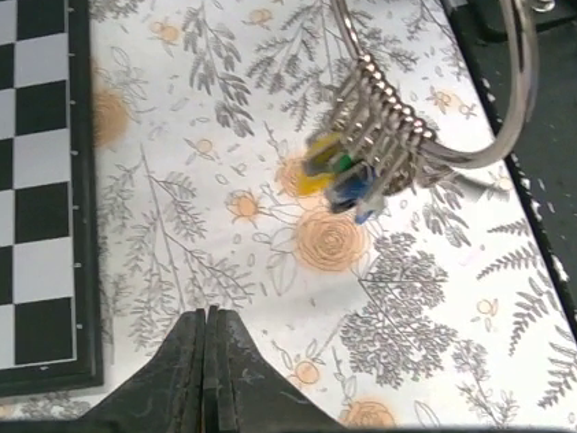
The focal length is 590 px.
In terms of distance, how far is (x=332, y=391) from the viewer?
31.7cm

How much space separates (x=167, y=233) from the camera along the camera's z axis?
35.1 cm

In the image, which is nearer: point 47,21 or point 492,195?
point 492,195

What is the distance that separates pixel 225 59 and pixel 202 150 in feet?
0.217

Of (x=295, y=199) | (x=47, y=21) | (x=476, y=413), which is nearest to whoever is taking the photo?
(x=476, y=413)

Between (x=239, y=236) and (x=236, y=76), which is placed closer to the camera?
(x=239, y=236)

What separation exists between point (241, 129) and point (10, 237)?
0.509 feet

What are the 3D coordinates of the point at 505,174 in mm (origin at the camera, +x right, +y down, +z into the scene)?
(122, -23, 355)

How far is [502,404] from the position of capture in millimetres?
312

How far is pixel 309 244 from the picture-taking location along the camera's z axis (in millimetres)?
345

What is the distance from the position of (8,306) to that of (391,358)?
21.5 cm

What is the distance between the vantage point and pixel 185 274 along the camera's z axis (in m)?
0.342

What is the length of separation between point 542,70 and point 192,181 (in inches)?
8.65

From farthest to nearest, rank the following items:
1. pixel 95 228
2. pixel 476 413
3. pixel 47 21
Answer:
pixel 47 21 → pixel 95 228 → pixel 476 413

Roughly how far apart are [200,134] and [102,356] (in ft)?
0.493

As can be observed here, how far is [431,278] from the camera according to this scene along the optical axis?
1.101 feet

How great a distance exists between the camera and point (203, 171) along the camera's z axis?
363 millimetres

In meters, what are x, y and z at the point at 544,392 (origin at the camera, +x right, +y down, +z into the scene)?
(0.131, 0.091, 0.313)

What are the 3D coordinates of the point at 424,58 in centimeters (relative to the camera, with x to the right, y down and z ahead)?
(8.3, -9.8, 38.3)

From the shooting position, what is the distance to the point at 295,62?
38.7cm

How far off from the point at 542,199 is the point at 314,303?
140 mm

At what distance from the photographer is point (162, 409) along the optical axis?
0.080 m

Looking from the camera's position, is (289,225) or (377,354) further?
(289,225)
